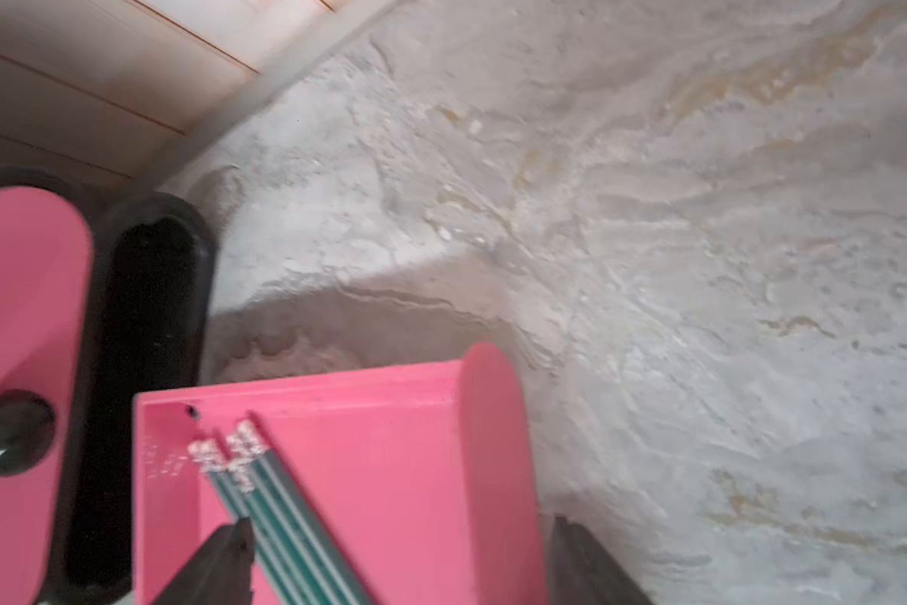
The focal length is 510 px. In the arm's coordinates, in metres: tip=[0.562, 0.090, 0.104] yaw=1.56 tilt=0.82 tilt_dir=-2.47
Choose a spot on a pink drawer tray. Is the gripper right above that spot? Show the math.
Pink drawer tray: at (400, 445)
Going straight down, the gripper lands at: (568, 455)
Offset right in the image ≈ -0.067 m
Offset up in the image ≈ -0.003 m
Image right, in the arm's axes = (cos(yaw), sin(yaw)) = (cos(1.56), sin(1.56)) = (0.011, 1.000)
Image up, in the arm's axes = (-sin(yaw), cos(yaw)) = (-1.000, 0.011)
Move = offset right * image right + offset up * image up = -0.067 * (0.011, 1.000) + (-0.003) * (-1.000, 0.011) = (0.002, -0.067) m
New position = tip + move = (0.562, 0.090) + (0.002, -0.067) = (0.564, 0.023) m
Distance to move = sqrt(0.002^2 + (-0.067)^2) = 0.067 m
Lined up (within 0.02 m)? 0.067 >= 0.02, so no
